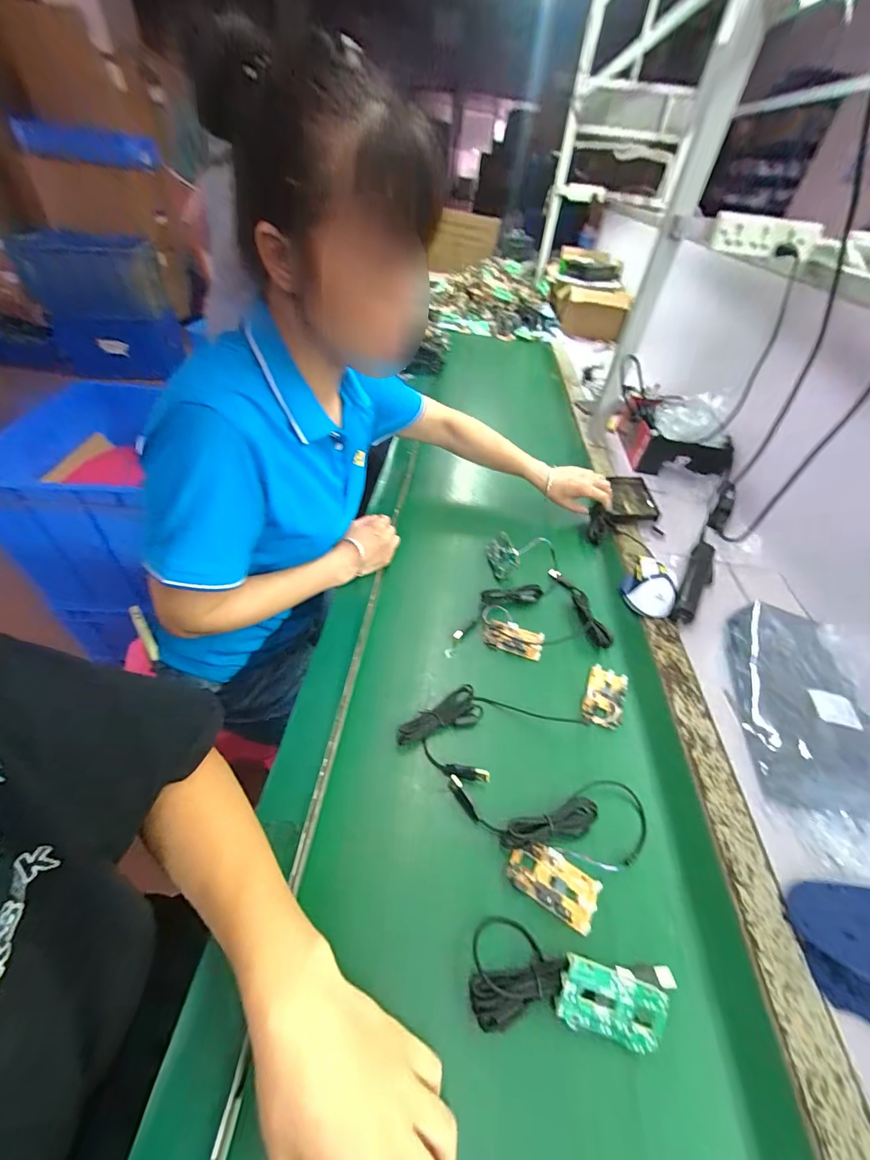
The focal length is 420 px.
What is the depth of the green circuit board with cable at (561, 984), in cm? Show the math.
Edges: (469, 976), (669, 1005)
Real span ≈ 15.6 cm
Span in the image = sqrt((669 - 469)^2 + (1005 - 976)^2) = 202 px
Distance = focal length * real span / span in the image = 420 * 15.6 / 202 = 32.4 cm
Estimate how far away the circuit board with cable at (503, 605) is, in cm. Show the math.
Edges: (452, 637), (542, 590)
Real span ≈ 14.6 cm
Span in the image = sqrt((542 - 452)^2 + (637 - 590)^2) = 102 px
Distance = focal length * real span / span in the image = 420 * 14.6 / 102 = 60.1 cm
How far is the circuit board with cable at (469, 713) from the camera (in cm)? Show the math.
Edges: (428, 758), (626, 677)
Real span ≈ 25.1 cm
Span in the image = sqrt((626 - 428)^2 + (758 - 677)^2) = 214 px
Distance = focal length * real span / span in the image = 420 * 25.1 / 214 = 49.3 cm
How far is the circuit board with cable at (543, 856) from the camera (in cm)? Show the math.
Edges: (458, 805), (643, 806)
Real span ≈ 17.6 cm
Span in the image = sqrt((643 - 458)^2 + (806 - 805)^2) = 185 px
Distance = focal length * real span / span in the image = 420 * 17.6 / 185 = 40.0 cm
